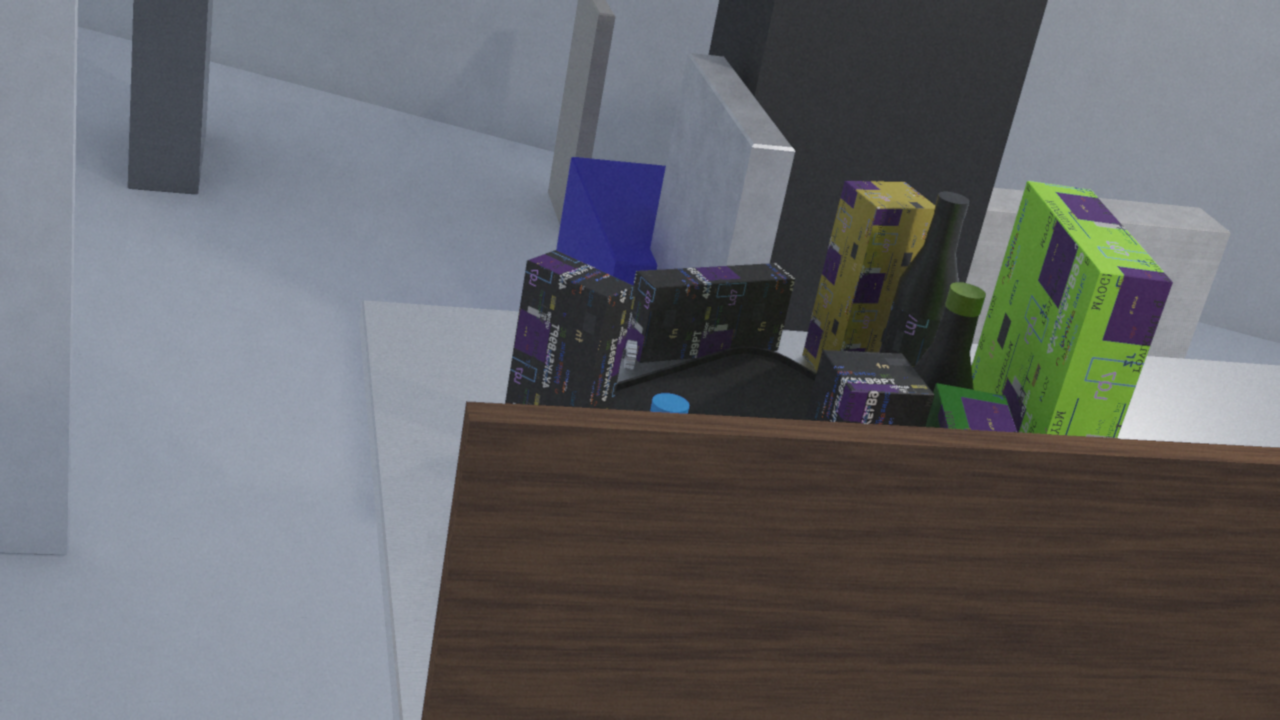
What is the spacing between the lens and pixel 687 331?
1.63 m

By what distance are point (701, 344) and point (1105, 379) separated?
0.48 m

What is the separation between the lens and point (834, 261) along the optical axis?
1.64 meters

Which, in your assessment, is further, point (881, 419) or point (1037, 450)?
point (881, 419)

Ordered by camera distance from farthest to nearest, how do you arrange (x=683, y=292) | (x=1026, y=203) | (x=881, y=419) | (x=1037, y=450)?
(x=683, y=292) > (x=1026, y=203) > (x=881, y=419) > (x=1037, y=450)

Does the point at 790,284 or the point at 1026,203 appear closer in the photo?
the point at 1026,203

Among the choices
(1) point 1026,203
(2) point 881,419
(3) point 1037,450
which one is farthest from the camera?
(1) point 1026,203

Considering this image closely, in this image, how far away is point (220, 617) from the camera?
249.9 cm

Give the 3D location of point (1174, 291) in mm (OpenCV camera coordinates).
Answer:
(1176, -151, 3533)

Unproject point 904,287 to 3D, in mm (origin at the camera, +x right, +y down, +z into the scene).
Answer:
(257, -70, 1557)

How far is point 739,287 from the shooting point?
1635 millimetres

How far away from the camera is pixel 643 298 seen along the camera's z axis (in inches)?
63.10

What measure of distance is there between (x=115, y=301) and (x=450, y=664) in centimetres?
270.3

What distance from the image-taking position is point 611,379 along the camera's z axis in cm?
138.5

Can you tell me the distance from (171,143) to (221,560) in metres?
1.54

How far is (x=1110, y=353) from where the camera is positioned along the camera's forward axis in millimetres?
1275

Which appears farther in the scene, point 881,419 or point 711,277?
point 711,277

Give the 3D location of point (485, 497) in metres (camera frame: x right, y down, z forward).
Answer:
(-0.079, 0.070, 0.817)

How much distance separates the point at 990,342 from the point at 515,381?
43.0cm

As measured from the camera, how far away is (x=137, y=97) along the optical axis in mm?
3776

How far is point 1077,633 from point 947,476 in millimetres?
152

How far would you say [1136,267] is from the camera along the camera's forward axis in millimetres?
1263

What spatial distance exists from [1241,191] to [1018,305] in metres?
3.04
